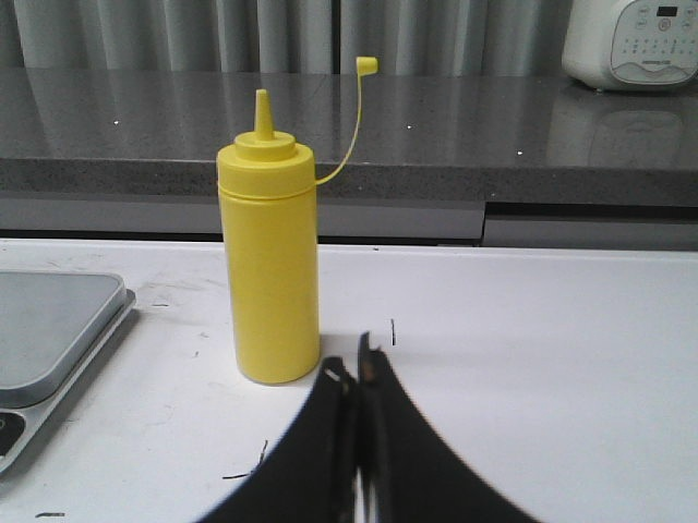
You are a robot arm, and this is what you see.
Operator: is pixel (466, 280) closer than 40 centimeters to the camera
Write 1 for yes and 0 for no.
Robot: 0
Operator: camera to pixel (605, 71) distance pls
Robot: 0.857 meters.
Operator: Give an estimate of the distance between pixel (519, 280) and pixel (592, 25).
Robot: 0.565 meters.
